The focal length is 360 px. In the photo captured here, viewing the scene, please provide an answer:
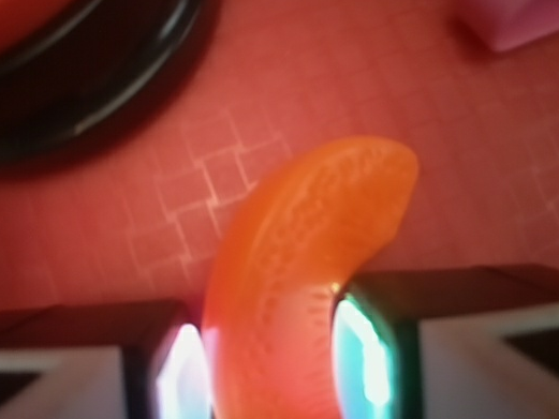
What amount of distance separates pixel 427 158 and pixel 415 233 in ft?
0.052

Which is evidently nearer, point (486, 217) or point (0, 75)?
point (0, 75)

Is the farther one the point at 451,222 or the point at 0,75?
the point at 451,222

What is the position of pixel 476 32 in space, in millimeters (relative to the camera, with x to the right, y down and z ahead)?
(43, -38, 73)

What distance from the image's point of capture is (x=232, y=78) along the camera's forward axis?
70mm

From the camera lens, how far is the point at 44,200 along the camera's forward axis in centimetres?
6.4

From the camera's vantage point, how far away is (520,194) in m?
0.075

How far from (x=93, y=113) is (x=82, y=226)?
2.2 cm

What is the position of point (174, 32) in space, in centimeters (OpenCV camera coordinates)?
(-2.1, -3.5, 6.8)

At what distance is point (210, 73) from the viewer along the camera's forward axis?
2.73 inches

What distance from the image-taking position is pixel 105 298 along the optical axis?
0.064m

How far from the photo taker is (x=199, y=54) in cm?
6.9

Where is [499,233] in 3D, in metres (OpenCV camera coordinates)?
(0.046, 0.005, 0.074)

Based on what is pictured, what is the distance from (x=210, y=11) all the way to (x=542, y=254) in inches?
3.45

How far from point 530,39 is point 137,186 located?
0.301 ft

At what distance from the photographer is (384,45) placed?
0.242 feet

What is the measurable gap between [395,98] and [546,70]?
0.131ft

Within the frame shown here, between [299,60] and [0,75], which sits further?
[299,60]

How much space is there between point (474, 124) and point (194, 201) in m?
0.061

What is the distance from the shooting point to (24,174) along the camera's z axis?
64mm

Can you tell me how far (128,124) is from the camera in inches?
2.63
